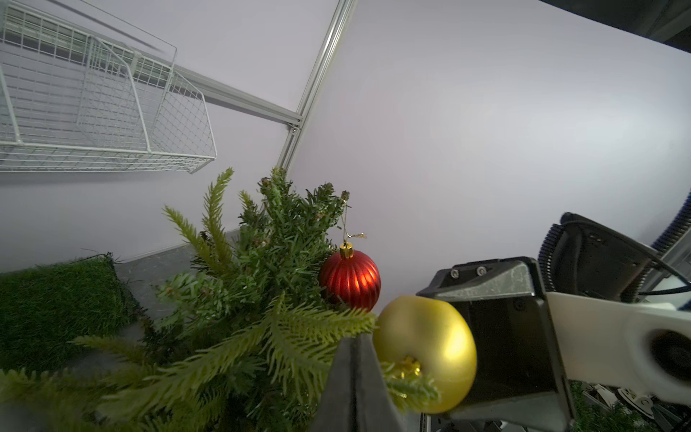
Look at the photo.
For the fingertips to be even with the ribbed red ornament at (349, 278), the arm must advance 0.09 meters.
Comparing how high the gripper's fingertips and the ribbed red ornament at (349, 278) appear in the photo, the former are lower.
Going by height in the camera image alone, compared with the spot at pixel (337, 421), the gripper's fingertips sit higher.
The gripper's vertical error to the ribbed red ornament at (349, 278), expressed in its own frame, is 0.04 meters down.
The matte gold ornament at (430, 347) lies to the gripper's right.
